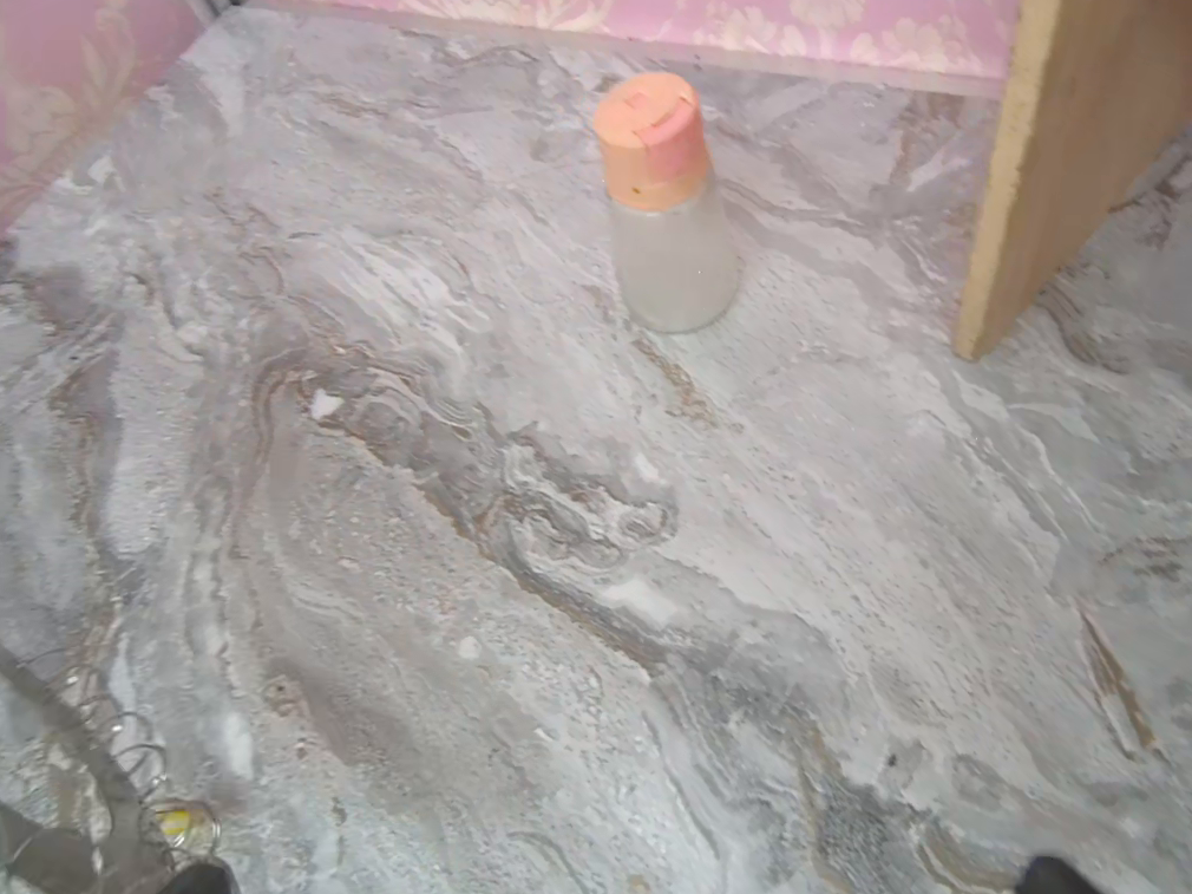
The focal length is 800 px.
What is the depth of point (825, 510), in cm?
36.2
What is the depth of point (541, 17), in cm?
63.2
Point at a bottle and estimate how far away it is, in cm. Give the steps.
Pixel: (667, 215)
Edges: (630, 78), (692, 330)
Apparent size = sqrt((692 - 630)**2 + (330 - 78)**2) = 260 px
Real size ~ 11.9 cm
Distance from the camera = focal length * real size / apparent size = 800 * 11.9 / 260 = 36.6 cm
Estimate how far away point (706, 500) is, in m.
0.38
